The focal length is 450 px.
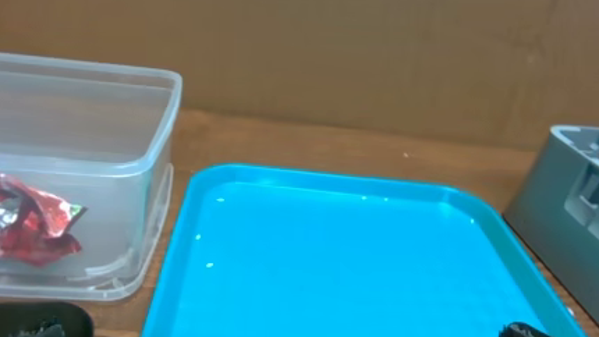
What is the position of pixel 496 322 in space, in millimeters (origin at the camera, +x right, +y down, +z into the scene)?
(148, 116, 341)

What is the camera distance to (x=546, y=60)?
1.948 feet

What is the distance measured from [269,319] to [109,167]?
0.148 m

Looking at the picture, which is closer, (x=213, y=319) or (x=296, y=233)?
(x=213, y=319)

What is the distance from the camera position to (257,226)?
15.70 inches

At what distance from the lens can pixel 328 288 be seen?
0.346 m

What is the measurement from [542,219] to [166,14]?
1.538ft

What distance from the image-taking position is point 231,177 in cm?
45.2

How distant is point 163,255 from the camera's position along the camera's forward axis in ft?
1.147

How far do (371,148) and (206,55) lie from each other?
240 mm

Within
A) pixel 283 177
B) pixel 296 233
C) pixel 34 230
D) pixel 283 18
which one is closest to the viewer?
pixel 34 230

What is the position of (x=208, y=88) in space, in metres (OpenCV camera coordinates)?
(-0.120, -0.105, 0.591)

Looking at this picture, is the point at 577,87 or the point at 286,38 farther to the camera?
the point at 577,87

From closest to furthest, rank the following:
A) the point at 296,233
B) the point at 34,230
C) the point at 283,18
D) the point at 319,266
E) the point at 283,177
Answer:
the point at 34,230 < the point at 319,266 < the point at 296,233 < the point at 283,177 < the point at 283,18

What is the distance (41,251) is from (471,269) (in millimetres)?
337

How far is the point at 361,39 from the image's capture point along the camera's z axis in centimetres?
57.0

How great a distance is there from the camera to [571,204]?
0.402 m

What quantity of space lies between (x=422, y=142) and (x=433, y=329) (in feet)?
1.130

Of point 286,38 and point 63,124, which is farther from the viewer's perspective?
point 286,38

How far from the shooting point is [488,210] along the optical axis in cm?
46.0

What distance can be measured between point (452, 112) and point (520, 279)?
292 mm

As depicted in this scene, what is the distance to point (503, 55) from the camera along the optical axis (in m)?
0.588

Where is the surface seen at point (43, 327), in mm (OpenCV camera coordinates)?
(-50, 31, 86)
